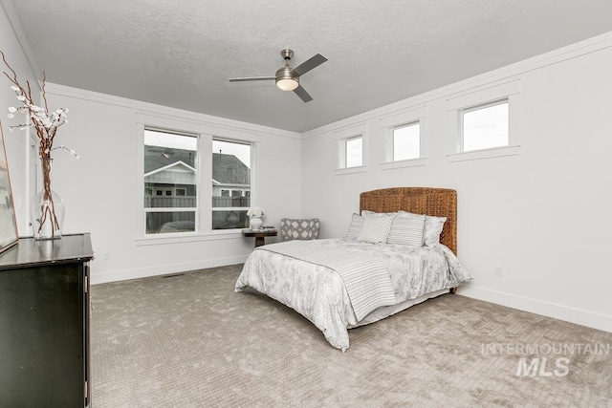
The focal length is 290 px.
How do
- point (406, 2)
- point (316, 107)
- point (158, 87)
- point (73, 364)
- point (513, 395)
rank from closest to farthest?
1. point (73, 364)
2. point (513, 395)
3. point (406, 2)
4. point (158, 87)
5. point (316, 107)

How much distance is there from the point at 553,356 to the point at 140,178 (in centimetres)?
519

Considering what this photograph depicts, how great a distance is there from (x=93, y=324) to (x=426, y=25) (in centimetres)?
404

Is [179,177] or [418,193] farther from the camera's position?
[179,177]

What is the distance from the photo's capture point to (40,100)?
3592mm

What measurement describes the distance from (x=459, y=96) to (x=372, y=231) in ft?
6.78

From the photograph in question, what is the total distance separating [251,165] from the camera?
5707mm

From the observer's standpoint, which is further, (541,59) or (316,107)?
(316,107)

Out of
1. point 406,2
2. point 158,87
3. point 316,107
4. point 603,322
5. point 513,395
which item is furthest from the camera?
point 316,107

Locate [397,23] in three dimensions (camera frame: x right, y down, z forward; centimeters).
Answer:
(78, -155, 246)

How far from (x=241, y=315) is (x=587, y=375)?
2718mm

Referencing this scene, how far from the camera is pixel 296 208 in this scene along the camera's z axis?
20.4ft

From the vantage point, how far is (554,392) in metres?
1.74

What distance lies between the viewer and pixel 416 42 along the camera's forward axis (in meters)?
2.74

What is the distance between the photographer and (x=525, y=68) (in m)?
3.12

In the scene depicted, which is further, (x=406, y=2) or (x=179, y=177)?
(x=179, y=177)

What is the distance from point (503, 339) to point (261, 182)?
4.45 m

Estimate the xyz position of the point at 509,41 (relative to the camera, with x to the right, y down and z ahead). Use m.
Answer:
(1.95, -1.56, 2.74)

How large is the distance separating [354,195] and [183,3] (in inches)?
144

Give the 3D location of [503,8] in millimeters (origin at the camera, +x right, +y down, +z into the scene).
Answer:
(1565, -1553, 2266)

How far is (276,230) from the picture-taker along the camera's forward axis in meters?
5.45

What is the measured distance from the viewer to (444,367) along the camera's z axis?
2.00 metres

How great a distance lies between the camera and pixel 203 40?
8.86 ft
